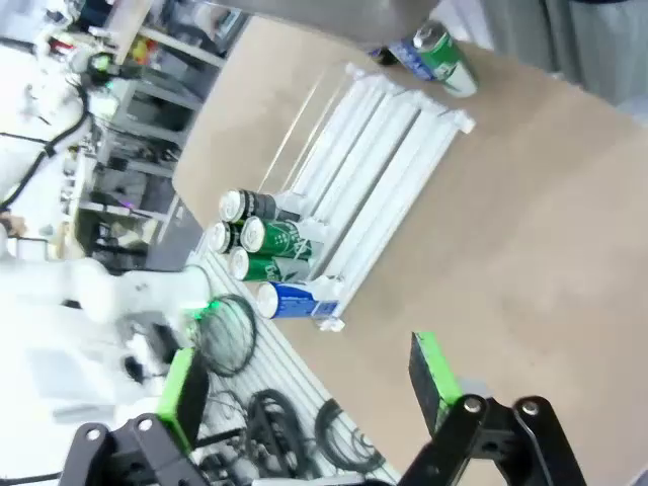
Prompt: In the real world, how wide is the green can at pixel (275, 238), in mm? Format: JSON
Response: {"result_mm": 49}

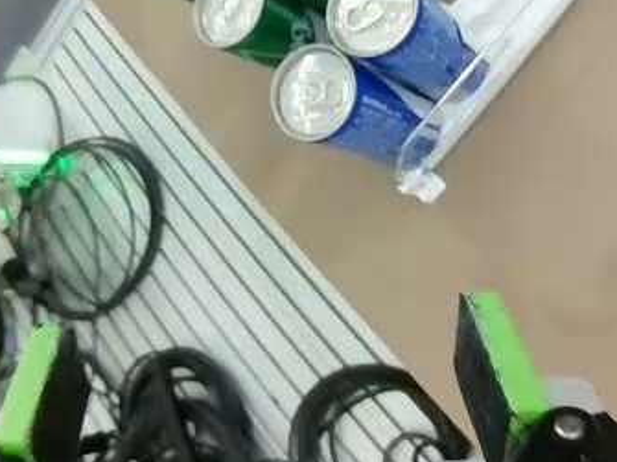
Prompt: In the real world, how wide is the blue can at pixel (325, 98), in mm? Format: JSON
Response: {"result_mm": 46}

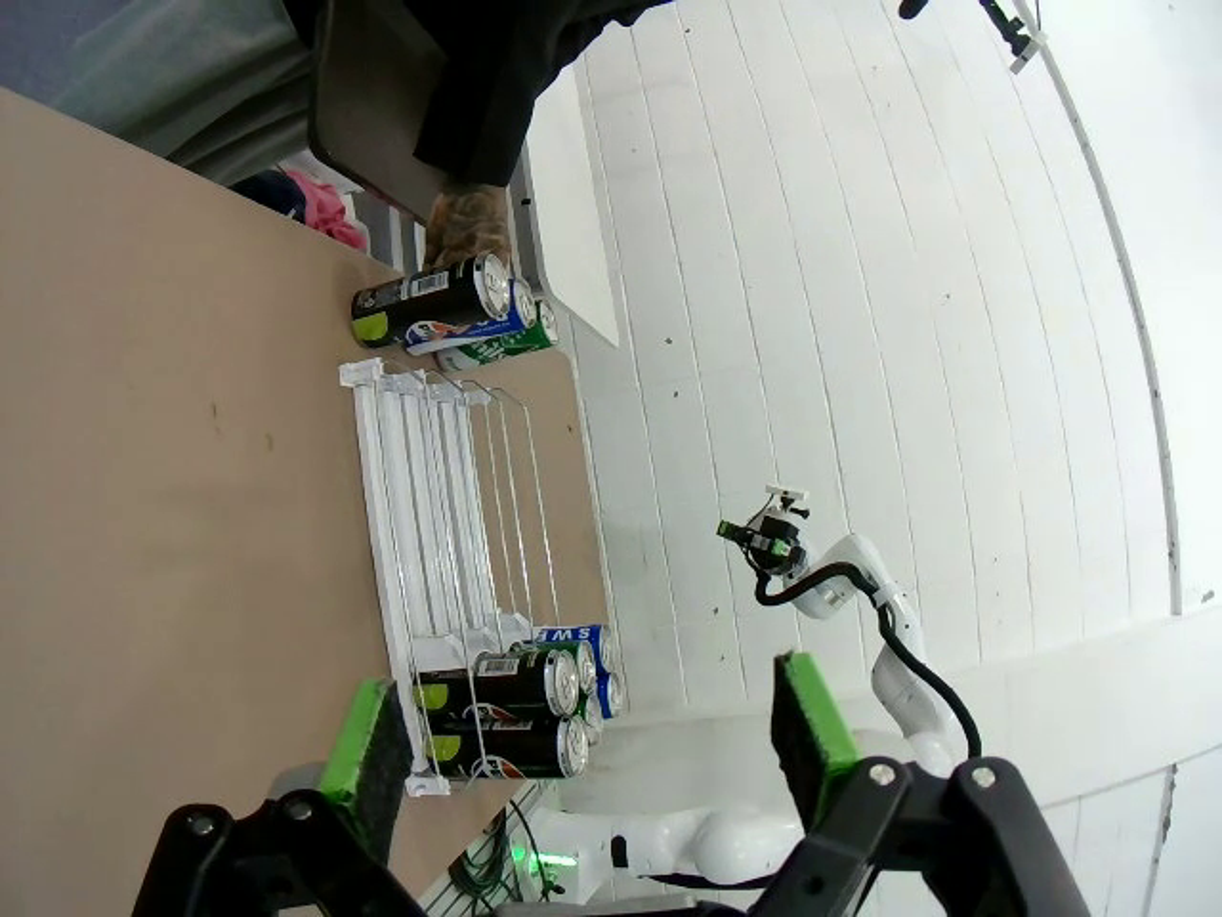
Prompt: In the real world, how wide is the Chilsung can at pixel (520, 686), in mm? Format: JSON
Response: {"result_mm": 55}

